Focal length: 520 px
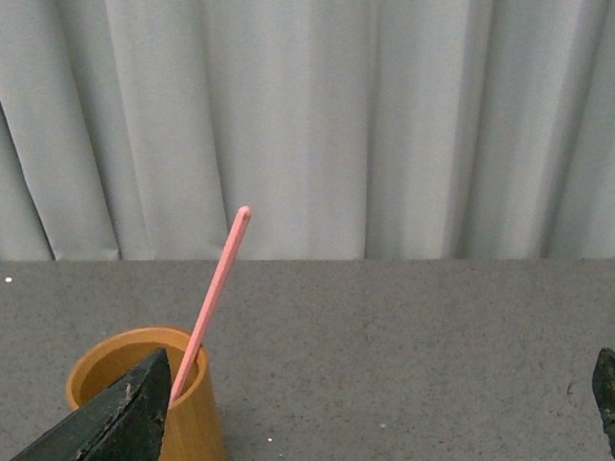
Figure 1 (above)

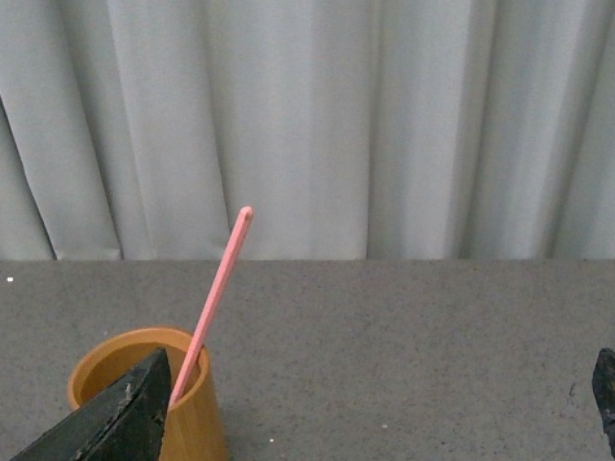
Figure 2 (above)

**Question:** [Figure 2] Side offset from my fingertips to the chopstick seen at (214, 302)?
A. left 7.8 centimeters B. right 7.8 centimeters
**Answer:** A

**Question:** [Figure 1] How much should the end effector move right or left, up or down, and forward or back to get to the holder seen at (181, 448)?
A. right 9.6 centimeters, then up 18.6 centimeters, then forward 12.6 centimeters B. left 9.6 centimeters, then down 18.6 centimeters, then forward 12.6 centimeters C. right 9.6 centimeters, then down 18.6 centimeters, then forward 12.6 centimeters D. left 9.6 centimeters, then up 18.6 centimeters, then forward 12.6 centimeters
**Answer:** B

